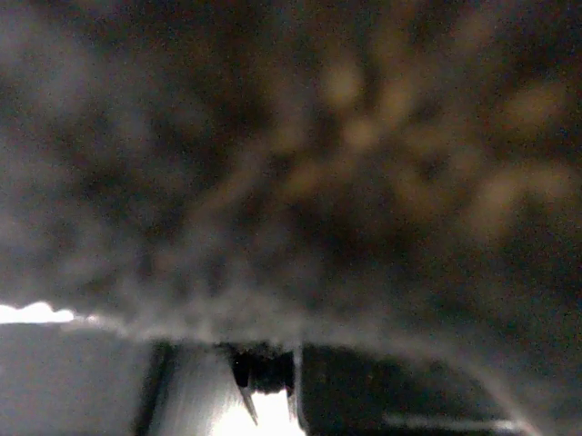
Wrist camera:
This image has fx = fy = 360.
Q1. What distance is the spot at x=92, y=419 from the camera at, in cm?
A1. about 2.8 centimetres

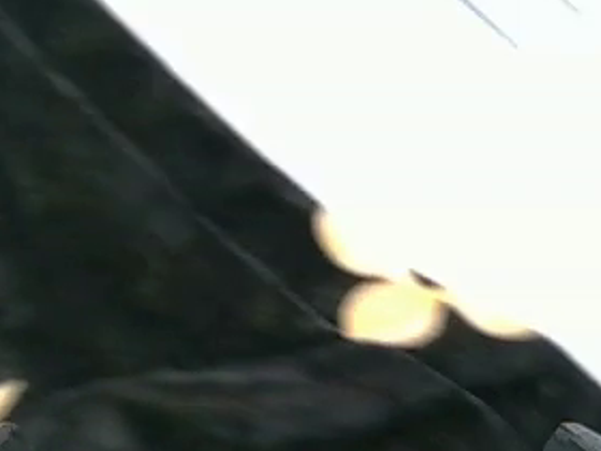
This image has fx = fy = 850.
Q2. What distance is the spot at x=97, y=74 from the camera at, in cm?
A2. about 41.8 centimetres

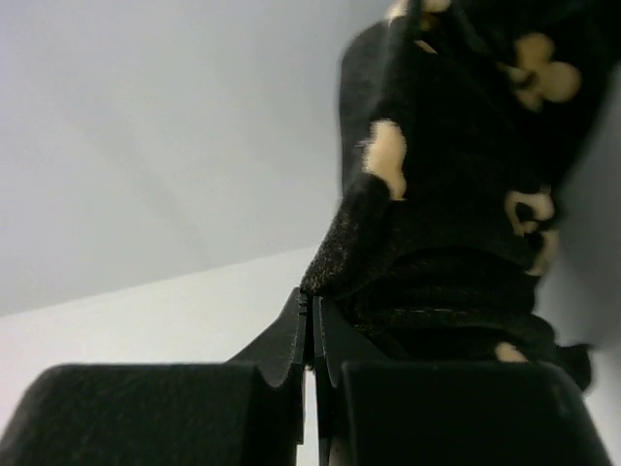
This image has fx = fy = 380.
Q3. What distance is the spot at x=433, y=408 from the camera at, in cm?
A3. about 3.1 centimetres

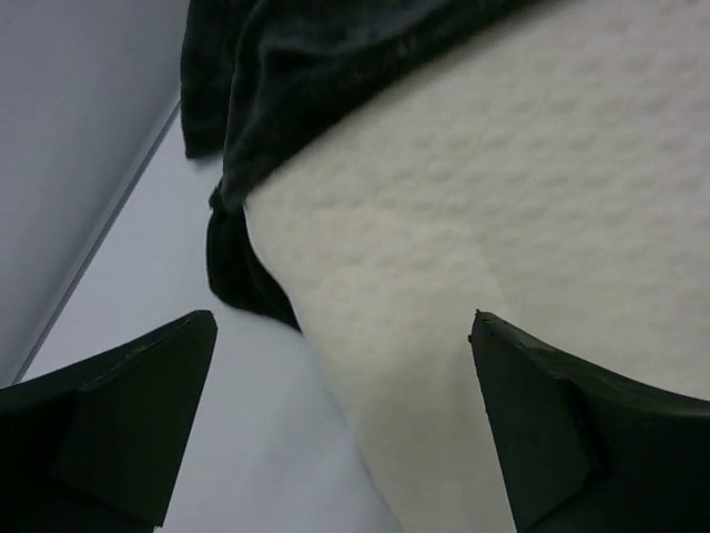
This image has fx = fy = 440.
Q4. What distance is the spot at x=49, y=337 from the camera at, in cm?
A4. about 42.2 centimetres

